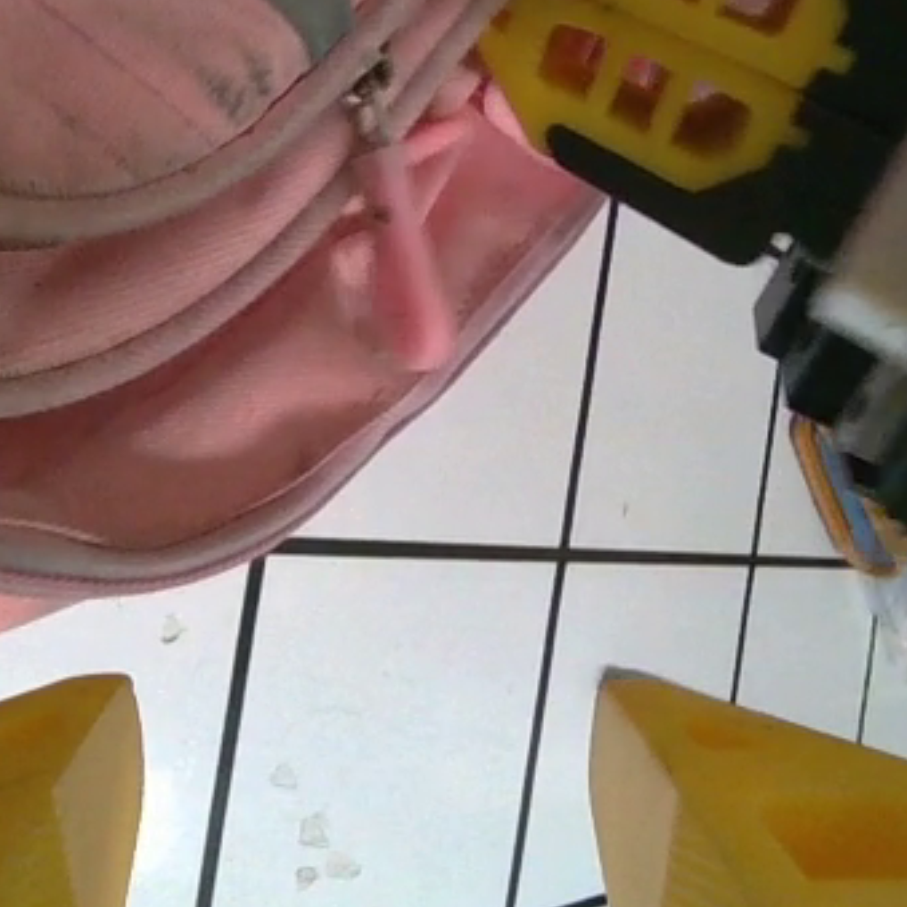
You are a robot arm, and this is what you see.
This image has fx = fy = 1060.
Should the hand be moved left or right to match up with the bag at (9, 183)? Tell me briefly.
I'd say left.
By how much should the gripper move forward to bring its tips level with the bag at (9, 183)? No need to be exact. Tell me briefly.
4 cm more.
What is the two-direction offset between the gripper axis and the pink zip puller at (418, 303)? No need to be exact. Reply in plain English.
Needs 1 cm to the right and 1 cm up to point at the pink zip puller at (418, 303).
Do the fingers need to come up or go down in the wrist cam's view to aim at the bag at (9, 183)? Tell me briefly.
Looks like up.
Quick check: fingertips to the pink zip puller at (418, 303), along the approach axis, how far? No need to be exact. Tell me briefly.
7 cm forward.
